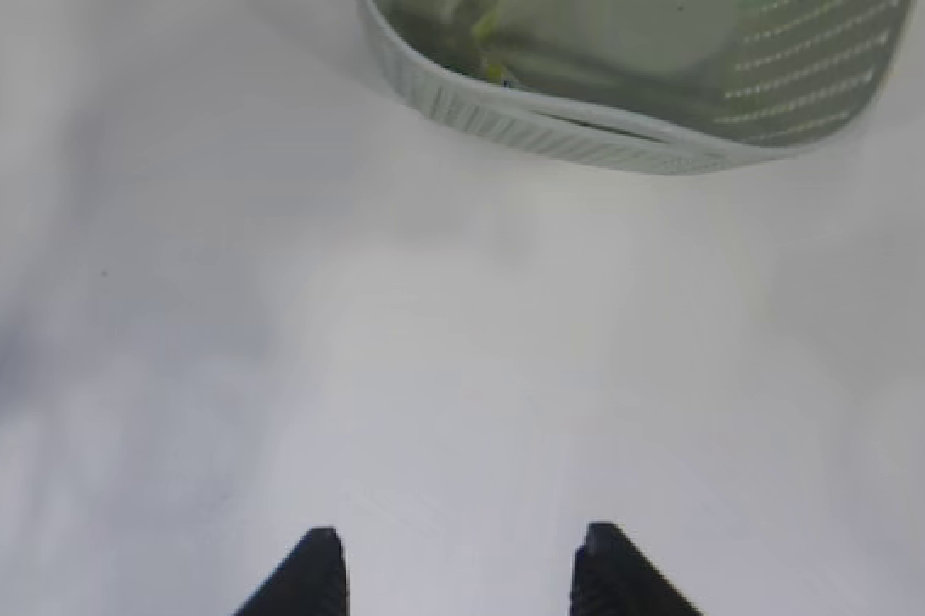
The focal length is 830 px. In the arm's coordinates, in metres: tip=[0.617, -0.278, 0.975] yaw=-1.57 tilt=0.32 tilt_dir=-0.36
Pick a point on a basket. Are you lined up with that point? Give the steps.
Basket: at (754, 80)
Going straight down, the gripper lands at: (389, 384)
Error right in the picture ≈ 0.135 m
Error up in the picture ≈ 0.109 m
Picture right, in the arm's axes = (cos(yaw), sin(yaw)) = (cos(-1.57), sin(-1.57)) = (0.001, -1.000)
Picture up, in the arm's axes = (-sin(yaw), cos(yaw)) = (1.000, 0.001)
Move = error right · picture right + error up · picture up = 0.135 · (0.001, -1.000) + 0.109 · (1.000, 0.001) = (0.109, -0.135) m
Target = tip + move = (0.617, -0.278) + (0.109, -0.135) = (0.726, -0.413) m
Length of the move = √(0.109² + (-0.135)²) = 0.174 m
Lined up (within 0.02 m)? 0.174 ≥ 0.02, so no
